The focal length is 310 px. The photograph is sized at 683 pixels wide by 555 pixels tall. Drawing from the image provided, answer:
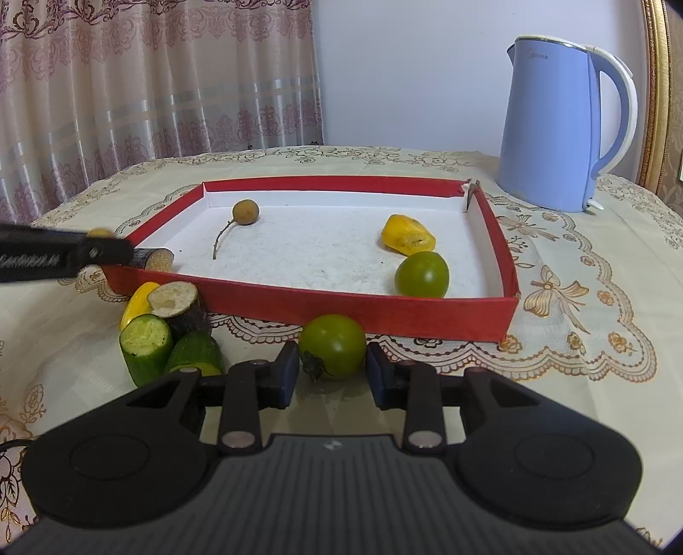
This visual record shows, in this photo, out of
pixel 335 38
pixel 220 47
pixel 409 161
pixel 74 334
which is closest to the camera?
pixel 74 334

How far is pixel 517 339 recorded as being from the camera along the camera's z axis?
0.170m

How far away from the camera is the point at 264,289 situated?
179mm

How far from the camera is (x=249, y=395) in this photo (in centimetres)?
7.4

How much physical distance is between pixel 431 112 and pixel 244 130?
2.296 feet

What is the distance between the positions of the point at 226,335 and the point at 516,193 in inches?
15.29

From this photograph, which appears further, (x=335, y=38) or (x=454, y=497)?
(x=335, y=38)

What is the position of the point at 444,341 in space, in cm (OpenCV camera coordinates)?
(6.6, 4.2, 17.8)

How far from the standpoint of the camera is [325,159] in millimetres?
517

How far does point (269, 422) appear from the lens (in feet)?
0.461

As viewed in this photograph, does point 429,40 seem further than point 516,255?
Yes

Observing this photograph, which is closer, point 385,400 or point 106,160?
point 385,400

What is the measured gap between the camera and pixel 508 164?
375 mm

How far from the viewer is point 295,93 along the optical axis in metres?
1.199

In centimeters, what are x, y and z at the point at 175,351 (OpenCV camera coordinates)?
(-8.1, 4.2, 14.6)

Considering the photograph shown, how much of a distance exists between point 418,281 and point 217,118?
1.046 meters

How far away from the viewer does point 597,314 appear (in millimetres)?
177

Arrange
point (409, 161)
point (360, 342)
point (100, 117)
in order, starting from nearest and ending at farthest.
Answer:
point (360, 342), point (409, 161), point (100, 117)

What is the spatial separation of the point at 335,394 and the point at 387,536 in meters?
0.123

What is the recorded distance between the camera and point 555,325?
0.570 feet

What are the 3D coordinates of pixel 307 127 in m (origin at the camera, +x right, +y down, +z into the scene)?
(-0.114, -0.634, 1.311)

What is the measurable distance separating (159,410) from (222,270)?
20.2 centimetres

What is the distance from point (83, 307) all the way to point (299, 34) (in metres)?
1.332
